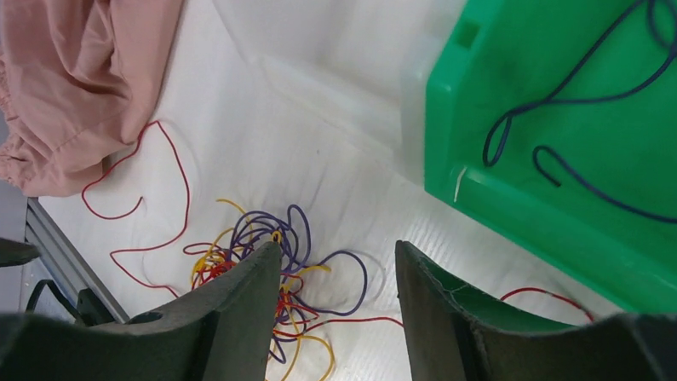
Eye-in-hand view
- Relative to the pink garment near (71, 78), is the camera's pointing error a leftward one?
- no
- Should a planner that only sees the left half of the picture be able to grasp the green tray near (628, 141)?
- no
